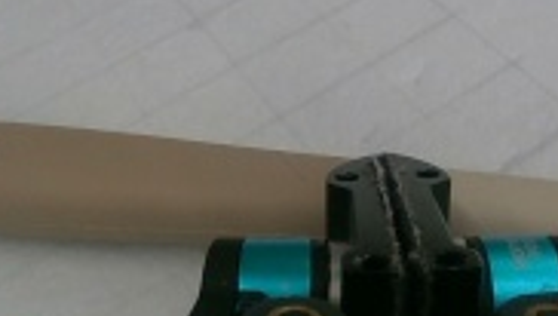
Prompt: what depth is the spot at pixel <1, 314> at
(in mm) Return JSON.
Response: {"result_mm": 124}

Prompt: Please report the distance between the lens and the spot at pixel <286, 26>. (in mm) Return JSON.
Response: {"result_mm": 158}

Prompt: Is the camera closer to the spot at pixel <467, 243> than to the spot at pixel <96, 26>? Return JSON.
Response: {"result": true}

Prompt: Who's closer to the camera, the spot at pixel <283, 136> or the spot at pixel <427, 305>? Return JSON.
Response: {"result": "spot at pixel <427, 305>"}

